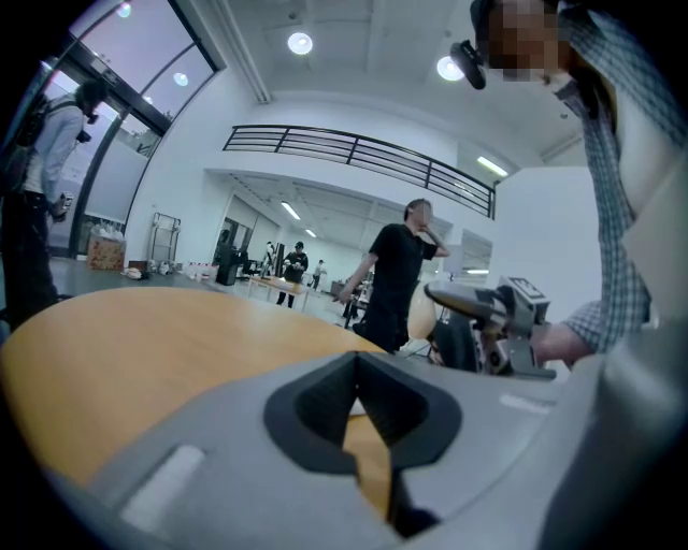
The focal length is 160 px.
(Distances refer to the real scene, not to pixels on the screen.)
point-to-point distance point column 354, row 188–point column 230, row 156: 2.58 meters
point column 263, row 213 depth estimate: 4.42 meters
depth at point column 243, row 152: 2.34 meters
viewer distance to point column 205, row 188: 2.51 meters
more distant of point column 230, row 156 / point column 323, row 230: point column 323, row 230
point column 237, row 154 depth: 2.34 meters
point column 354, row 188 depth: 2.33 meters
